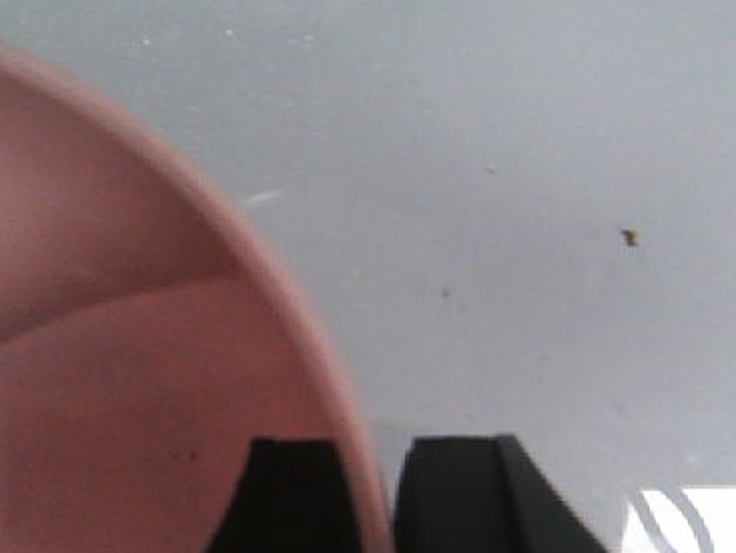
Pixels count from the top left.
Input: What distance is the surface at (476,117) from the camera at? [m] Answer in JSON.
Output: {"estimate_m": 0.228}
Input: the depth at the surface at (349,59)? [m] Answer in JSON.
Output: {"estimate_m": 0.232}
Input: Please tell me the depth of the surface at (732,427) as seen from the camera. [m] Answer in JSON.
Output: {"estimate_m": 0.219}
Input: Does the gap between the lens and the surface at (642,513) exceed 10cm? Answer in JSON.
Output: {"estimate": true}
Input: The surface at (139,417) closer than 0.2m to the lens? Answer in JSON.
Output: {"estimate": true}
